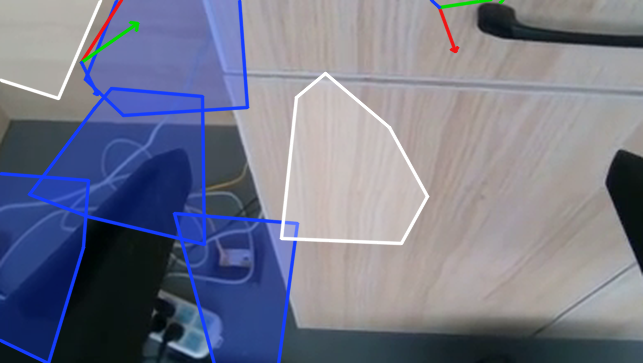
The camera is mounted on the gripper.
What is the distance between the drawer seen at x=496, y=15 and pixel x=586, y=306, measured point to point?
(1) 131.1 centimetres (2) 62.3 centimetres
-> 2
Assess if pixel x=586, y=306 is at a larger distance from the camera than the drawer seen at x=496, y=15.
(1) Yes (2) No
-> 1
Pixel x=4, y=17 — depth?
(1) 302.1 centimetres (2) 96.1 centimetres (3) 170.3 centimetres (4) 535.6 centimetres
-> 2
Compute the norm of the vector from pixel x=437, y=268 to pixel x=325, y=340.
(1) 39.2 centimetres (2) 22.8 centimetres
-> 1
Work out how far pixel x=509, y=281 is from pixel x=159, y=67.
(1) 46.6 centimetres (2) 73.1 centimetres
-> 2
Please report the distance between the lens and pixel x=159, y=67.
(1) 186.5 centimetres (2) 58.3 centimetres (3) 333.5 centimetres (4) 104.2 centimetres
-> 4
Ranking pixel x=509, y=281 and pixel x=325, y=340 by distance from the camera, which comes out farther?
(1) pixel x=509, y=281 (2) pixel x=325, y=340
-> 2
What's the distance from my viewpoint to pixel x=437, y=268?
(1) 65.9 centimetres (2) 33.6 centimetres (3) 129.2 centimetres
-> 1
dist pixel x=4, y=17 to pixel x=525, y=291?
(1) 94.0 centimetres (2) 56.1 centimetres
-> 1
